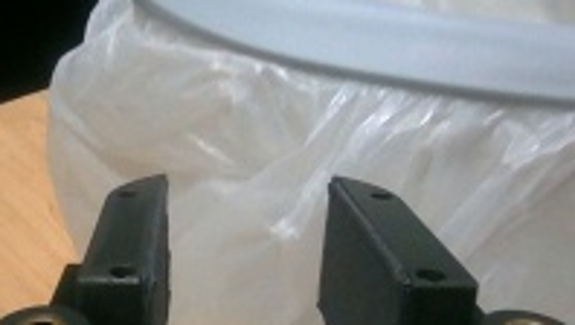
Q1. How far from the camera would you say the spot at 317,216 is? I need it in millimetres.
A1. 121 mm

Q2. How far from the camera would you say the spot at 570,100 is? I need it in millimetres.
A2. 114 mm

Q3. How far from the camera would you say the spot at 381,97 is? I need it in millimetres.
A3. 117 mm

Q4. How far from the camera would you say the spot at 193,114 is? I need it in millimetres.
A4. 134 mm

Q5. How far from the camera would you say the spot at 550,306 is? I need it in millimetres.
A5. 134 mm

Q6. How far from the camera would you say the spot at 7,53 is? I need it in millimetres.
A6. 1371 mm

